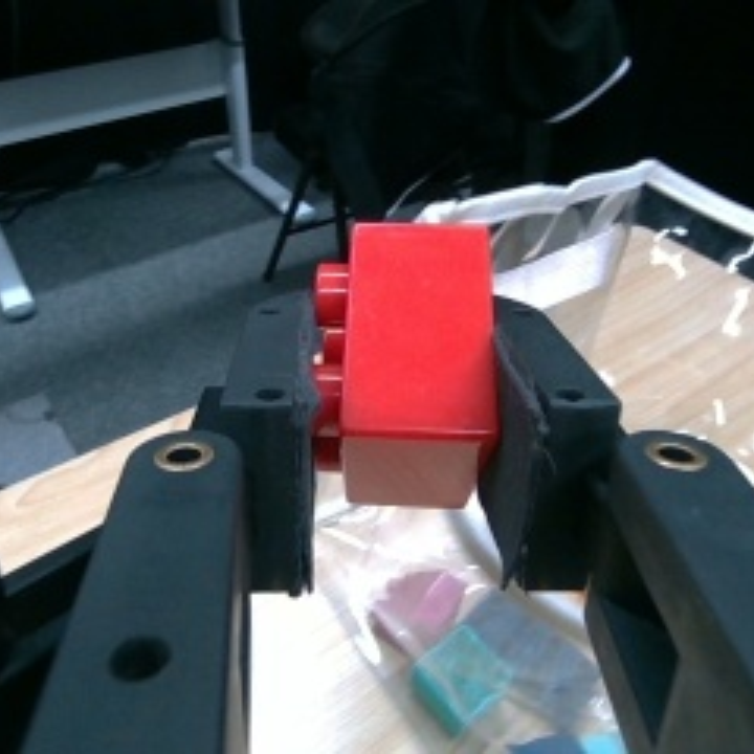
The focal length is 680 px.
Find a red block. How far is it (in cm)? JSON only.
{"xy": [409, 384], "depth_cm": 10.0}
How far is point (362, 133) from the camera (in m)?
1.04
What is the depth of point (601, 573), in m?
0.08
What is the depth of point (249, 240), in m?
1.83
